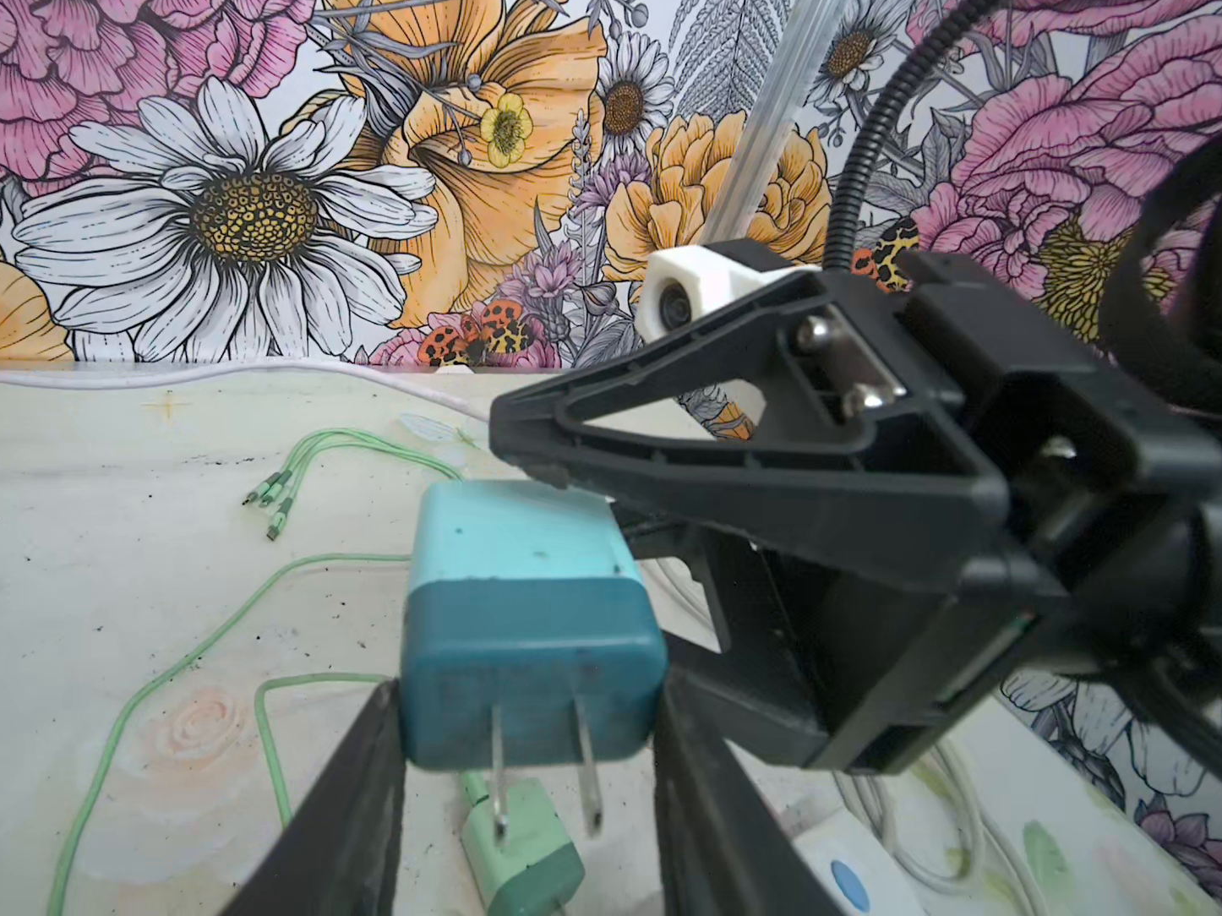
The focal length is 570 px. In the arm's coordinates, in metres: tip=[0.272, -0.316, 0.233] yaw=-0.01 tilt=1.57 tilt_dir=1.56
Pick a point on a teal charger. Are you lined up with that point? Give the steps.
Teal charger: at (531, 625)
Spot straight below the gripper: (526, 719)
Gap right in the picture ~ -0.005 m
Gap up in the picture ~ 0.001 m
Picture right, in the arm's axes = (cos(yaw), sin(yaw)) = (cos(-0.01), sin(-0.01)) = (1.000, -0.010)
Picture up, in the arm's axes = (-sin(yaw), cos(yaw)) = (0.010, 1.000)
Move = gap right * picture right + gap up * picture up = -0.005 * (1.000, -0.010) + 0.001 * (0.010, 1.000) = (-0.005, 0.001) m
New position = tip + move = (0.272, -0.316) + (-0.005, 0.001) = (0.267, -0.315) m
Distance to move = sqrt((-0.005)**2 + 0.001**2) = 0.005 m
Lined up (within 0.02 m)? 0.005 < 0.02, so yes
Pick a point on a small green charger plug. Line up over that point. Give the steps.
Small green charger plug: at (531, 868)
Spot straight below the gripper: (526, 719)
Gap right in the picture ~ 0.061 m
Gap up in the picture ~ 0.075 m, after correcting for the viewing angle (in raw pixels, the point is below the landing spot)
Picture right, in the arm's axes = (cos(yaw), sin(yaw)) = (cos(-0.01), sin(-0.01)) = (1.000, -0.010)
Picture up, in the arm's axes = (-sin(yaw), cos(yaw)) = (0.010, 1.000)
Move = gap right * picture right + gap up * picture up = 0.061 * (1.000, -0.010) + 0.075 * (0.010, 1.000) = (0.062, 0.074) m
New position = tip + move = (0.272, -0.316) + (0.062, 0.074) = (0.334, -0.242) m
Distance to move = sqrt(0.062**2 + 0.074**2) = 0.097 m
Lined up before moving (within 0.02 m)? 0.097 >= 0.02, so no
